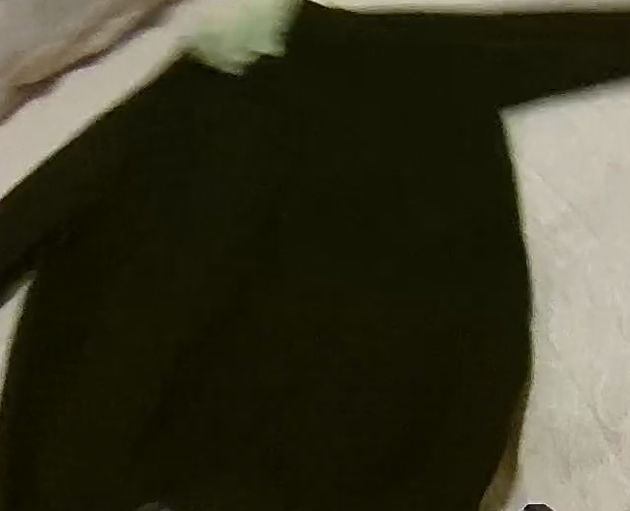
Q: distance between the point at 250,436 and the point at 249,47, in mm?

421mm

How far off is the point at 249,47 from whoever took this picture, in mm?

710mm

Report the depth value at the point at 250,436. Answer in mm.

440mm

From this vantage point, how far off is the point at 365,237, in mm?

510mm

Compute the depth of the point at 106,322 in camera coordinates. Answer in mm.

549mm

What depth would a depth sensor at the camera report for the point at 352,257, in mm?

502mm

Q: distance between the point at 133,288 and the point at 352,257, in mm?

182mm

